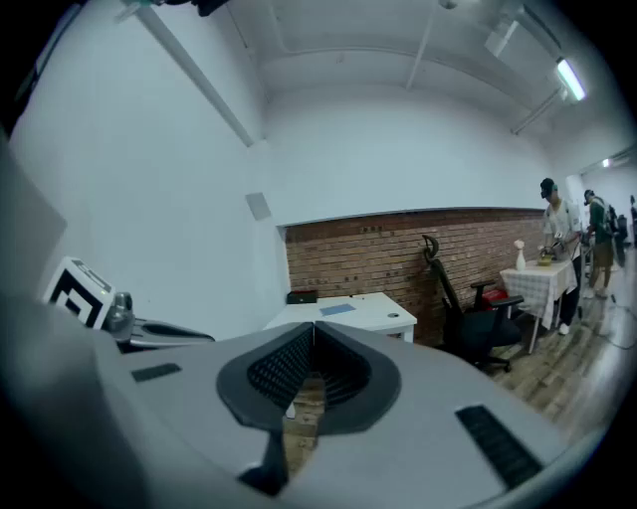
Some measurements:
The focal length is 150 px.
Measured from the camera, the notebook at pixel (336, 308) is 0.97 m away.
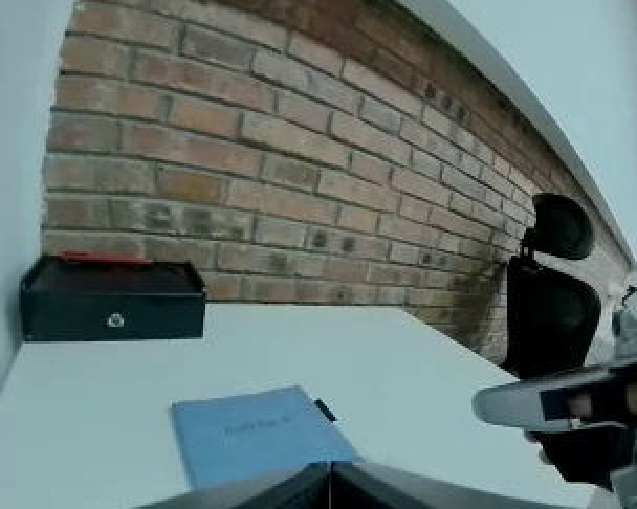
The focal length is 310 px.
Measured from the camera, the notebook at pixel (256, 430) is 0.27 m away.
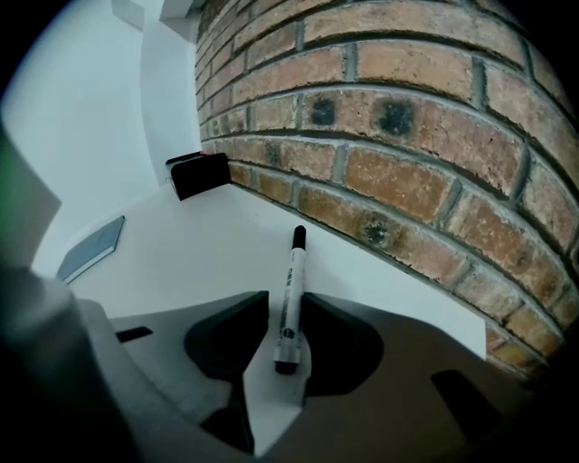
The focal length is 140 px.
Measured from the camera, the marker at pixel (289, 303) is 0.10 m away.
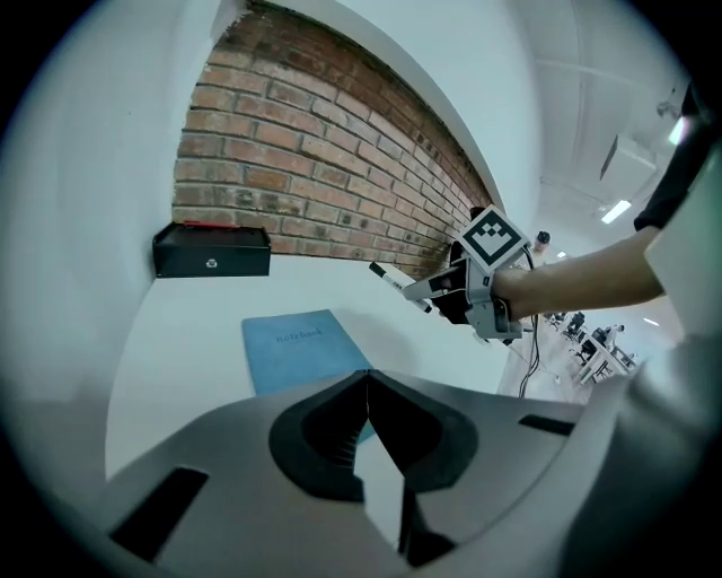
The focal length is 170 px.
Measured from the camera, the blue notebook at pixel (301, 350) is 0.22 m away.
